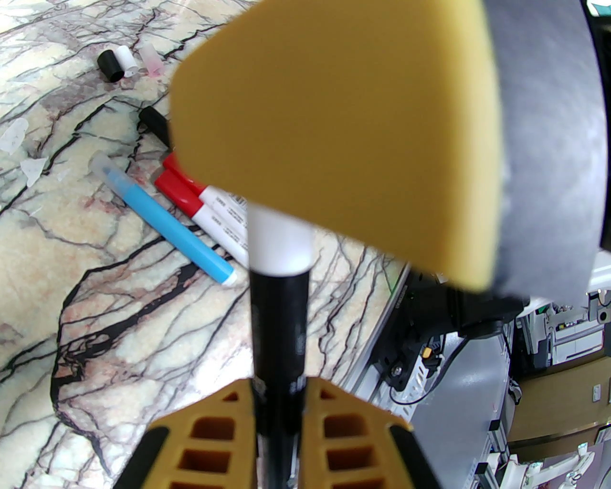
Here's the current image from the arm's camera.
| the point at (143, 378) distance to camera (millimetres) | 172 |
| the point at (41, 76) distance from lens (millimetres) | 177 |
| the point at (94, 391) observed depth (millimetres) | 149 |
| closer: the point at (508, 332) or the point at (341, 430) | point at (341, 430) |
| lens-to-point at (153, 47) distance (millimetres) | 253 |
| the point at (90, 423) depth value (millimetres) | 139 |
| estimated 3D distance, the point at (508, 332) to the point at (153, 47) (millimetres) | 1015 |
